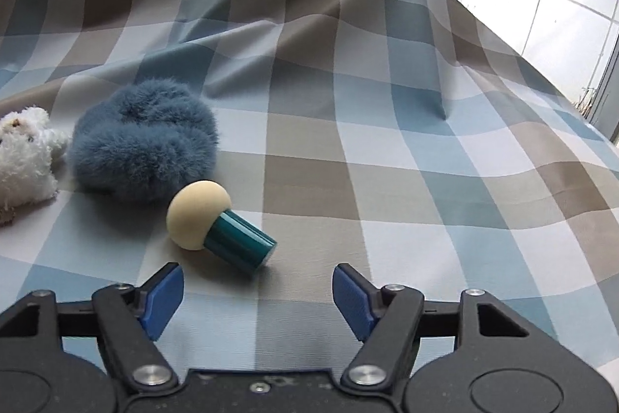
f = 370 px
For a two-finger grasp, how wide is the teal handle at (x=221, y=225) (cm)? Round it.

around 2 cm

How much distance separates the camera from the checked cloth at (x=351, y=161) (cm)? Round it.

around 27 cm

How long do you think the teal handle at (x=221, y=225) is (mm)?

around 31 mm

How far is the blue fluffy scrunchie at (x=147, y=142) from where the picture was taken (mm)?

around 193 mm

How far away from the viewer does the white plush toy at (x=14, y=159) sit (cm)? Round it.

around 18 cm

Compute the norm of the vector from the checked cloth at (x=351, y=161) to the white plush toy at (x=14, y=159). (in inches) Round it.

around 9 in

